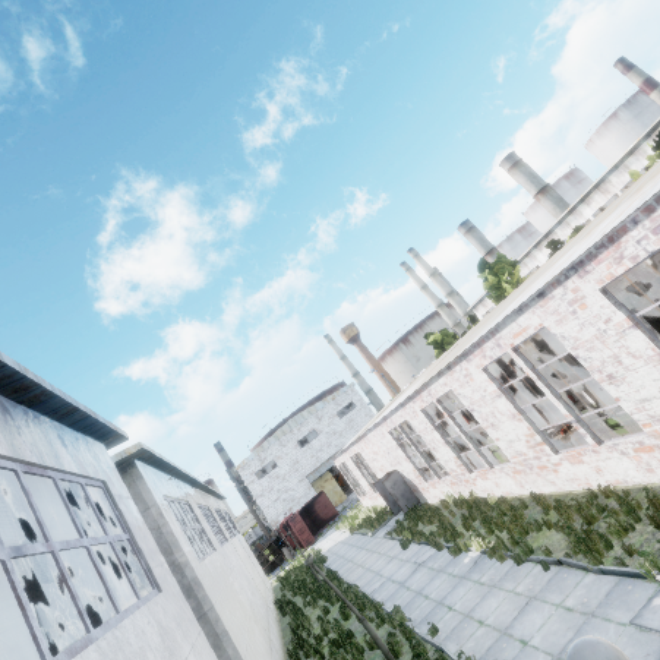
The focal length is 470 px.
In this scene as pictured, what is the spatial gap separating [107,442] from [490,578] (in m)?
10.5

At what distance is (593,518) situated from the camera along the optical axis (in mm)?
11952

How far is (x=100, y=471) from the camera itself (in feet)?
28.2

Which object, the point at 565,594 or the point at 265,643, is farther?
the point at 265,643

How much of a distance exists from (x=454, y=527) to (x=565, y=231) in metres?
41.8

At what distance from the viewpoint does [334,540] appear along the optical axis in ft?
129

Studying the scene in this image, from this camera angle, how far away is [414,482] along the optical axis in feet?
88.5

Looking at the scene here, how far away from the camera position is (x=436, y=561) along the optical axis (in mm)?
17678

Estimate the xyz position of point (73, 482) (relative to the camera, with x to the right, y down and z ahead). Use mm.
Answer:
(-3835, 2236, 7193)

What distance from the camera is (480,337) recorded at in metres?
13.5

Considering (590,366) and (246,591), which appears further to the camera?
(246,591)

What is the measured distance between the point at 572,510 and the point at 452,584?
14.2ft

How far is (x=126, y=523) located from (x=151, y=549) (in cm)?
93

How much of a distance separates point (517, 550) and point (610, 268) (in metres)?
8.55

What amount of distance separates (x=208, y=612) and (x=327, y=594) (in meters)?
13.2

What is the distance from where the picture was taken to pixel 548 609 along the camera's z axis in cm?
1027

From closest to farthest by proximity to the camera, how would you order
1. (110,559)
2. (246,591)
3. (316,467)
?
1. (110,559)
2. (246,591)
3. (316,467)

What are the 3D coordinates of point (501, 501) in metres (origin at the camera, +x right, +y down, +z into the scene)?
(5.97, 5.87, 17.18)

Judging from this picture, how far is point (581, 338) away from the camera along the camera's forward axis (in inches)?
426

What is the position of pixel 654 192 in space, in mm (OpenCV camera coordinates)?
(5296, -2273, 7555)

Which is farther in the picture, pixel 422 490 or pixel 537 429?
pixel 422 490

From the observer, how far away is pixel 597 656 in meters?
2.37

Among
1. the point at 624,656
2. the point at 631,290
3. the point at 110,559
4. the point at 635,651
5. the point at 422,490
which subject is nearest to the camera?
the point at 624,656
